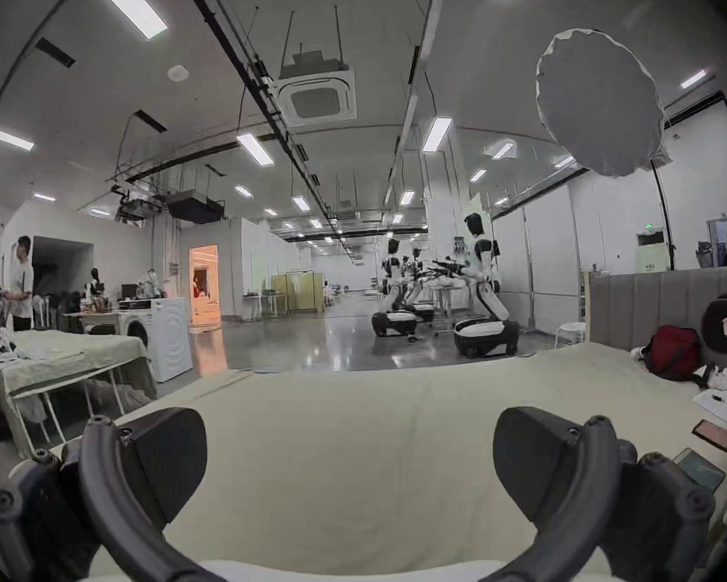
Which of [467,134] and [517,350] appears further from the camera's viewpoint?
[467,134]

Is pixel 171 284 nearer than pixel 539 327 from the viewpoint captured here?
No

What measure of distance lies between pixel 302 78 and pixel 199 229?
6156mm

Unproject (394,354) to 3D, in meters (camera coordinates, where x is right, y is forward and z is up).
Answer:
(0.382, 3.075, -0.786)

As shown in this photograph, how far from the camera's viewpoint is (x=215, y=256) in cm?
667.7

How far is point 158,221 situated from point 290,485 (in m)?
8.370

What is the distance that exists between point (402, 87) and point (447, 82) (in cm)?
101.0

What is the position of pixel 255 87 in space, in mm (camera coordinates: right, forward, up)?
(-1421, 2472, 2731)

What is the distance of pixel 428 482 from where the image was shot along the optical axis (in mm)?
391

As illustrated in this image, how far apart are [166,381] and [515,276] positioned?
473.6 cm

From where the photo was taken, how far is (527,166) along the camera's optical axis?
671.7 cm

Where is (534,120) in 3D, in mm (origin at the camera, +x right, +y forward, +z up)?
(4684, 4834, 4556)

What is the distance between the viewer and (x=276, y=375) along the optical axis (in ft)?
3.520

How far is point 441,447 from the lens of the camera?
50.3 centimetres

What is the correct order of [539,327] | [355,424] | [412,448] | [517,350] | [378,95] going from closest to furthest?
[412,448], [355,424], [517,350], [539,327], [378,95]

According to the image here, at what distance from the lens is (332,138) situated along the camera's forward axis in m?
6.174

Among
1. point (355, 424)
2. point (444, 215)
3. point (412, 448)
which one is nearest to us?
point (412, 448)

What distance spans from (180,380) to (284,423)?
7.507 ft

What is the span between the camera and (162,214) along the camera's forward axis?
18.883 feet

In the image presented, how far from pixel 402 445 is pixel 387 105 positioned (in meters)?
6.481

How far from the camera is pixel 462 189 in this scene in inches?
225.77

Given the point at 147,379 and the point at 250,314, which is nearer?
the point at 147,379

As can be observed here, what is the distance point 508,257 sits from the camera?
365.1 centimetres
